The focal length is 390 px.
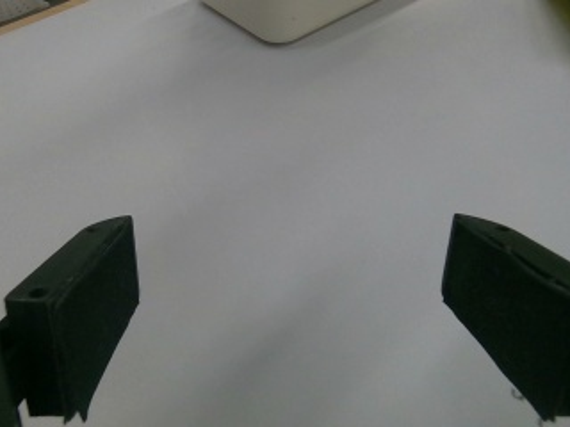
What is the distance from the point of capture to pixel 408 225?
0.191 m

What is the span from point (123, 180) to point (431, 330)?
171mm

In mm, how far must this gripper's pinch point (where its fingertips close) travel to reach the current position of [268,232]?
76

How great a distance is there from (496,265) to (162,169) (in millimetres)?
178

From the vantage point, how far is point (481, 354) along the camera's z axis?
154 millimetres

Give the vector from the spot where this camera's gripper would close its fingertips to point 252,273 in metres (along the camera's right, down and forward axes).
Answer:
(-0.014, 0.020, 0.062)

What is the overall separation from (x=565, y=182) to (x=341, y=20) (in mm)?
195

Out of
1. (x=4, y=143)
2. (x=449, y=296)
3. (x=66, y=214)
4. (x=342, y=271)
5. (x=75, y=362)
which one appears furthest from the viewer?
(x=4, y=143)

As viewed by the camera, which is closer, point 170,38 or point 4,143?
point 4,143

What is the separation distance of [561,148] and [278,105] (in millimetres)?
157

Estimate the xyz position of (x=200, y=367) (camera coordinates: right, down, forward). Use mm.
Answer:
(-34, 61, 151)

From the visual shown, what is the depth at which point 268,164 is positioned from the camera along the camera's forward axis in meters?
0.217

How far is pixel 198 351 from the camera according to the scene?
15.5 centimetres

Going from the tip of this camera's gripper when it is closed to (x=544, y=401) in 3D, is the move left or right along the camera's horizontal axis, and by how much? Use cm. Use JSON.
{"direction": "right", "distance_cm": 4.7}

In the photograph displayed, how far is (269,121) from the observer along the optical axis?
0.238 m

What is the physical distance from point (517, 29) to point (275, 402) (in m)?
0.301

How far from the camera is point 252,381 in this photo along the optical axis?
0.148 meters

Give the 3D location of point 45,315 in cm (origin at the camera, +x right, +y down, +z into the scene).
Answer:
(-3.9, 1.7, 5.9)

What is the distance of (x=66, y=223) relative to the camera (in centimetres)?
19.4

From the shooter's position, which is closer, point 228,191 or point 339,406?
point 339,406

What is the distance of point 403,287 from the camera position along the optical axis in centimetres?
17.1

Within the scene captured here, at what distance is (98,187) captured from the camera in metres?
0.209

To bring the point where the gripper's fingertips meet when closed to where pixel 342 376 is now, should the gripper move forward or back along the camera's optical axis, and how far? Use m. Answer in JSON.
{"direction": "forward", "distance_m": 0.036}

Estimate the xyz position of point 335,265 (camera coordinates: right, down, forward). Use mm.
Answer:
(23, 24, 178)

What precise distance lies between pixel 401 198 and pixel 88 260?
6.34 inches

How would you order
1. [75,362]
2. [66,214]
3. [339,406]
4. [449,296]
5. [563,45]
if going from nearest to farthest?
[75,362] < [449,296] < [339,406] < [66,214] < [563,45]

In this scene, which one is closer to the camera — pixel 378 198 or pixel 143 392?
pixel 143 392
